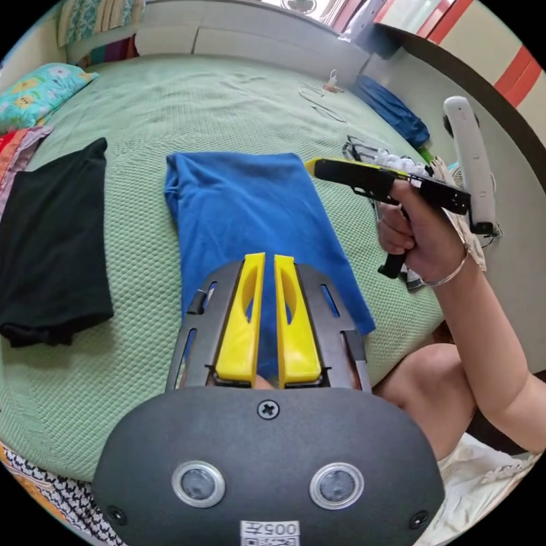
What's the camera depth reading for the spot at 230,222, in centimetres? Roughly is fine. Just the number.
29
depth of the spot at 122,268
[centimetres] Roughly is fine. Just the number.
22
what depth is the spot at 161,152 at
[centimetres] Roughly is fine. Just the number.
30
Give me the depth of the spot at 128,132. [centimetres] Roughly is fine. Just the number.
30
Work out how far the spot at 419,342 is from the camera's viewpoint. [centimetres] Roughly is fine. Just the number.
39
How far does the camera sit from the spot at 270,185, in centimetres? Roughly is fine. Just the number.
35
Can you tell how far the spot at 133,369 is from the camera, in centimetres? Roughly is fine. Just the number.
19
